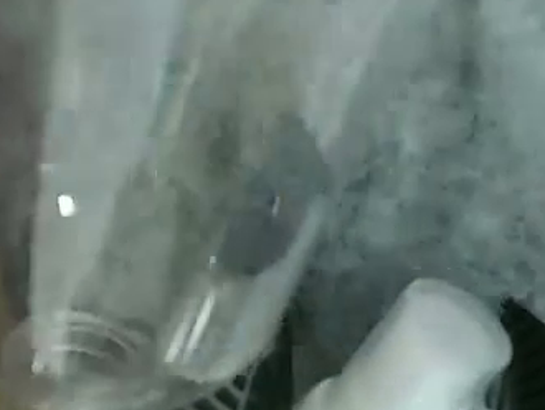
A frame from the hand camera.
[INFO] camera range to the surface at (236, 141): 4.9 in
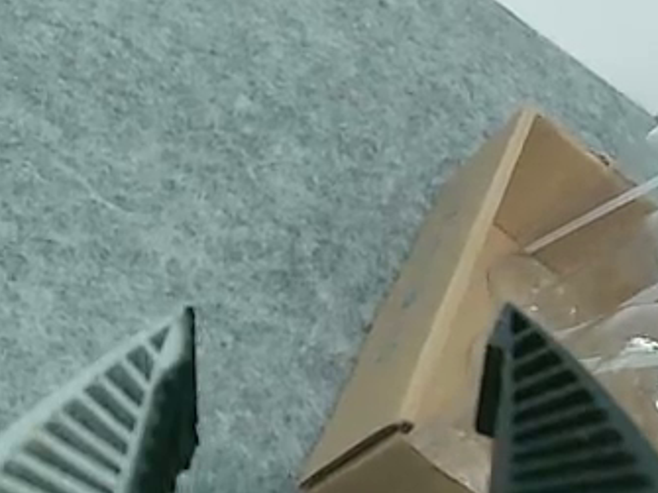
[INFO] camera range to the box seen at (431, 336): 8.6 in
